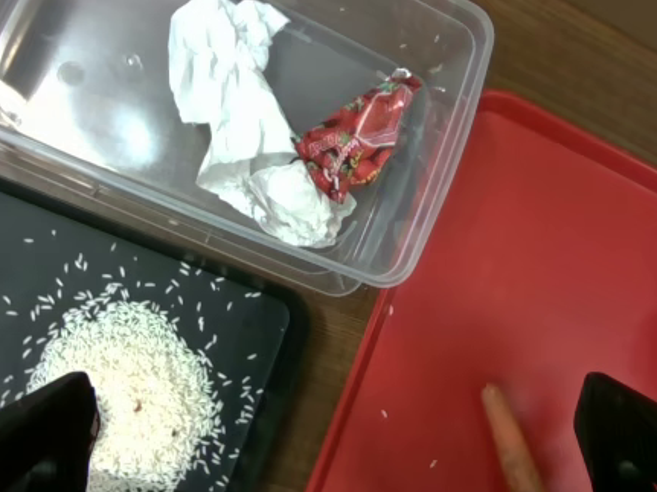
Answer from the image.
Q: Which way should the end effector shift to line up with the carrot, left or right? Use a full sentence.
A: The carrot is positioned to the gripper's right.
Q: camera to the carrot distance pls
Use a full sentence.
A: The range from the camera to the carrot is 365 mm.
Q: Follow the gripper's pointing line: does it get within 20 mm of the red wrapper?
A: no
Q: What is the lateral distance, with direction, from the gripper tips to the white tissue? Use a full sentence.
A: The side offset from the fingertips to the white tissue works out to 80 mm to the left.
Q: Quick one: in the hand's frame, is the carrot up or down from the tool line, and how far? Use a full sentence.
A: In the tool frame, the up-or-down offset from the tool line to the carrot is 256 mm down.
